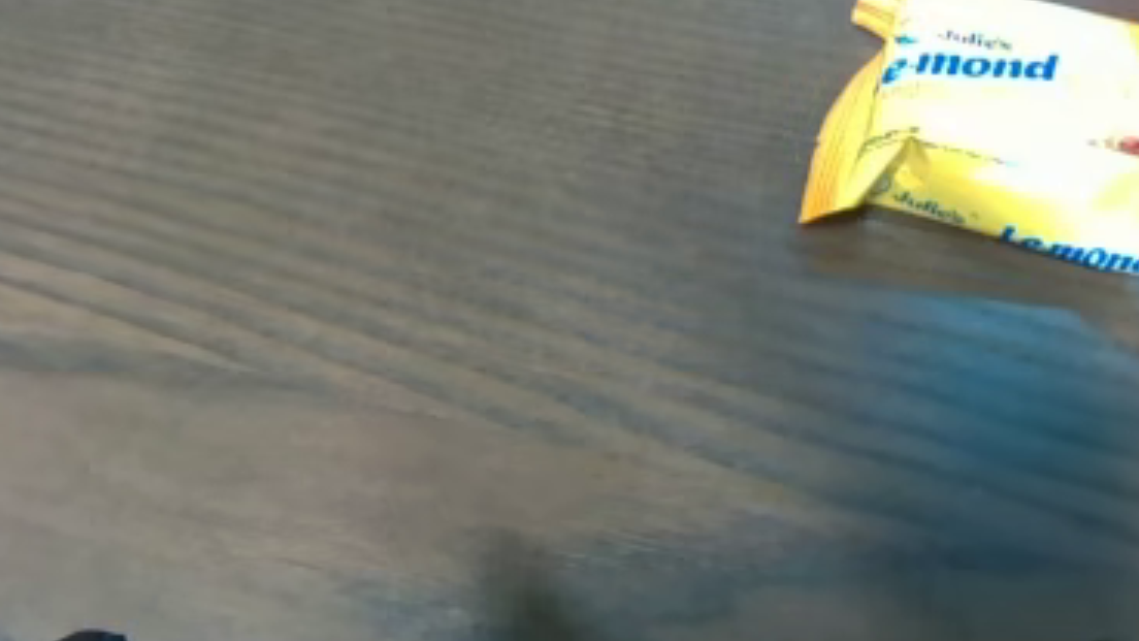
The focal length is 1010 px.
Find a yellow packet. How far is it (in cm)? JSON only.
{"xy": [1007, 128], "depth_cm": 19.0}
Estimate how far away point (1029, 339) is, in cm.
19.8
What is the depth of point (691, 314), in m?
0.205
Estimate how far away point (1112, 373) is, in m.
0.193
